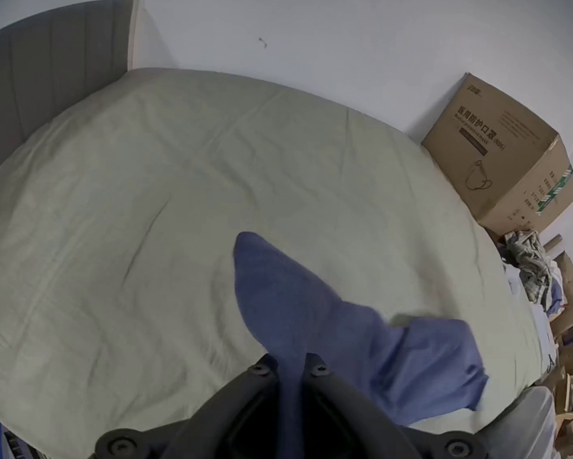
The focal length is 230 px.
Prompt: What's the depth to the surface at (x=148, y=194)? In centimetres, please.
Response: 31.2

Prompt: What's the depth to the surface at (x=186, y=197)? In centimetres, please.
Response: 32.9

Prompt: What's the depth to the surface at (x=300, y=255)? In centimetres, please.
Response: 32.2

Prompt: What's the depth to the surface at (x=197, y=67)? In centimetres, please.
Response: 82.0

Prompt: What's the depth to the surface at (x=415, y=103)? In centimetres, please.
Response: 92.7

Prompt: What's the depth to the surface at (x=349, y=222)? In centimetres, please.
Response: 40.1

